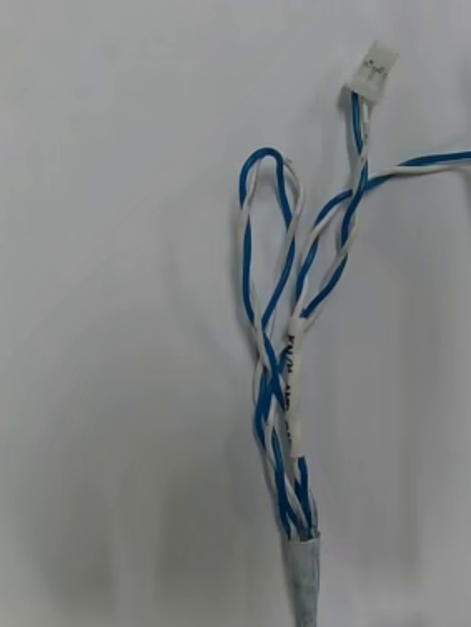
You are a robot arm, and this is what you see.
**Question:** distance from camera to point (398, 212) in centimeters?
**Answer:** Point (398, 212) lies at roughly 11.0 centimetres from the camera.

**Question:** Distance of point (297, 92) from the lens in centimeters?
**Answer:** The range from the camera to point (297, 92) is 10.8 centimetres.

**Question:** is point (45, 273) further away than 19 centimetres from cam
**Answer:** no

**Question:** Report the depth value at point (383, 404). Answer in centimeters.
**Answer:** As far as I can tell, point (383, 404) is 11.4 centimetres from the camera.

